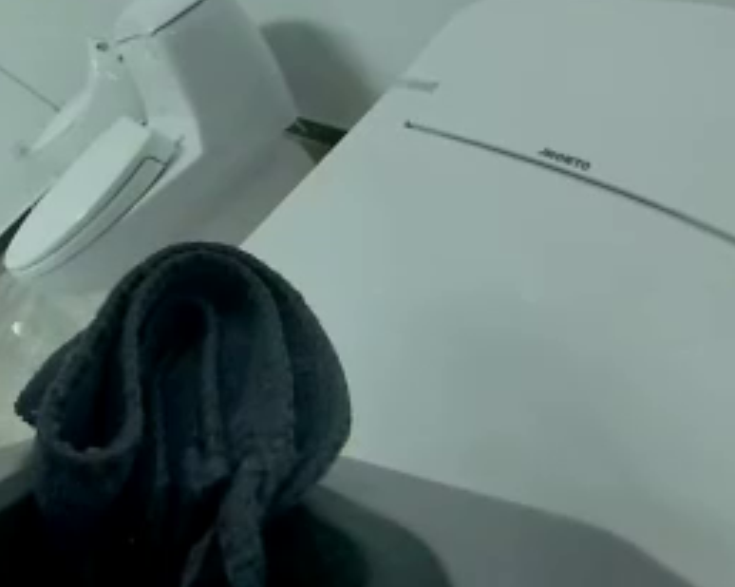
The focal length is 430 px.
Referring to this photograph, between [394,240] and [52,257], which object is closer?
[394,240]

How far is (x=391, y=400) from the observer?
0.793 ft

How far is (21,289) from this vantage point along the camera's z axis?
1.56 metres

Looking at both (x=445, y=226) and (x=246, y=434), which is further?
(x=445, y=226)

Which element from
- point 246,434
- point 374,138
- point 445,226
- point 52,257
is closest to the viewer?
point 246,434

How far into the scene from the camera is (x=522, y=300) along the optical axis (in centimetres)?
24.4

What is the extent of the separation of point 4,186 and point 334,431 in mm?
2746

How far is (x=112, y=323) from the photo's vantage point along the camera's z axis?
0.08 meters

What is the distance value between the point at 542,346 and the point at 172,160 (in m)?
0.73

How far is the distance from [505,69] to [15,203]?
2686mm

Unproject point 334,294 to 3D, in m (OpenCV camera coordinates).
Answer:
(-0.021, 0.001, 0.293)

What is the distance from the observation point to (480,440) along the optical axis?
0.21 m

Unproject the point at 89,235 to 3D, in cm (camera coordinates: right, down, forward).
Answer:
(-49.1, -9.7, 66.0)

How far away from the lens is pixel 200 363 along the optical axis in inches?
3.36

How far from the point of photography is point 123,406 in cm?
7.1

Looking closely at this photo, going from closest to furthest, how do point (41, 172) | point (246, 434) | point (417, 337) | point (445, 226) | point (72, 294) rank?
point (246, 434), point (417, 337), point (445, 226), point (72, 294), point (41, 172)

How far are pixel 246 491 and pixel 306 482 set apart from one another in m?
0.01

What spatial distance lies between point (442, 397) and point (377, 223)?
13.1 centimetres

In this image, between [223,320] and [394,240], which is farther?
[394,240]

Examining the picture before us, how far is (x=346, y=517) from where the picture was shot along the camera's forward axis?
0.253ft

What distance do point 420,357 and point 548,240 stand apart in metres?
0.09

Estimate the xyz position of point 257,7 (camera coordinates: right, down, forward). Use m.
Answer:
(-0.208, -0.688, 0.890)

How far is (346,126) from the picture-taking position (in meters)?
1.13
